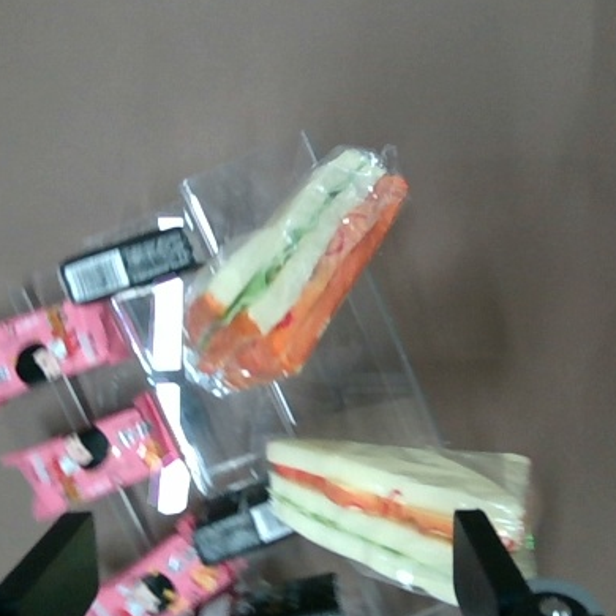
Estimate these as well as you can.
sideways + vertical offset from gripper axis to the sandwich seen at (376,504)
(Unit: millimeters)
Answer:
37 right and 60 down
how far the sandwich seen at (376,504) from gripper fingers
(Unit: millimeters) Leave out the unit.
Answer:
151
